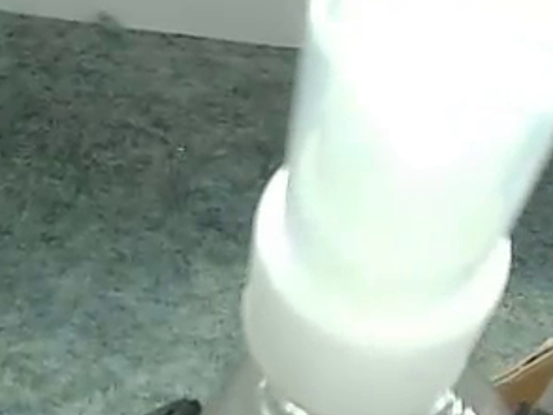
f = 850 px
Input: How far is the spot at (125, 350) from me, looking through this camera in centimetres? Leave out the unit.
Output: 20.7
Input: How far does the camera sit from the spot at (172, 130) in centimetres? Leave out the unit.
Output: 26.3
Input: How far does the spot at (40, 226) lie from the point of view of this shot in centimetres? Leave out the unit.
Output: 23.1
